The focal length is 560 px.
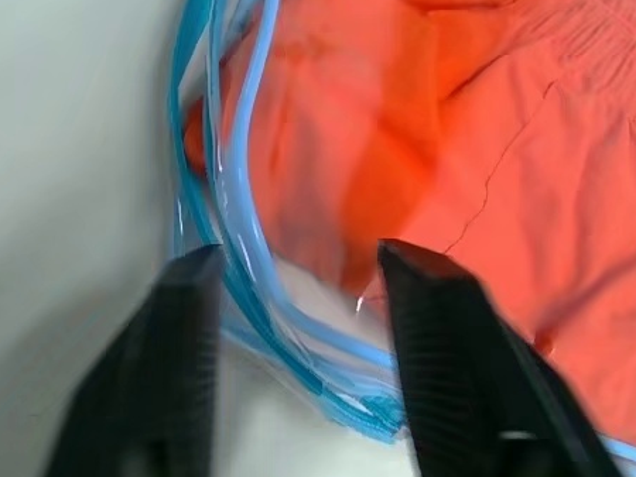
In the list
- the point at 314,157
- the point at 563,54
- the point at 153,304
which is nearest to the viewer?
the point at 153,304

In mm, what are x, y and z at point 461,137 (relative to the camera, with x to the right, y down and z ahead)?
(35, -25, 140)

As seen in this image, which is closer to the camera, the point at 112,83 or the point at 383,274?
the point at 383,274

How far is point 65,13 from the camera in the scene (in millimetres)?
146

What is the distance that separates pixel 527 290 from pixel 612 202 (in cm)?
4.2

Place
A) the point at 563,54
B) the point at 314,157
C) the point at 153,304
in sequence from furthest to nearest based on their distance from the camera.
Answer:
1. the point at 563,54
2. the point at 314,157
3. the point at 153,304

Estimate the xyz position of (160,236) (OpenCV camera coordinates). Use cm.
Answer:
(-4.1, -0.1, 14.1)

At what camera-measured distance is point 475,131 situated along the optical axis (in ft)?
0.47

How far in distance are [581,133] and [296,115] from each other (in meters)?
0.09

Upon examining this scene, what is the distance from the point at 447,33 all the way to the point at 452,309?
0.10m

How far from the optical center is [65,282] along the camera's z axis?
131mm

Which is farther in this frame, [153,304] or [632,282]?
[632,282]

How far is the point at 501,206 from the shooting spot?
14.4cm

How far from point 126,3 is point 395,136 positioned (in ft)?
0.29

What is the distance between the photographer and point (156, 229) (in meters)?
0.14

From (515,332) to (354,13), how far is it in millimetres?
92

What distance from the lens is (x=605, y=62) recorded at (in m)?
0.17

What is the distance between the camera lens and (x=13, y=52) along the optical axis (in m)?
0.14

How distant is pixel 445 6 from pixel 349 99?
52 mm

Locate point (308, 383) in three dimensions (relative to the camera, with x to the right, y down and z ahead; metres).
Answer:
(-0.002, 0.028, 0.111)

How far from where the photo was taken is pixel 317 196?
0.12 m

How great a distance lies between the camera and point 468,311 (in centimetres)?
7.5

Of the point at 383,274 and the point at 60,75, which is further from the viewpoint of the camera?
the point at 60,75
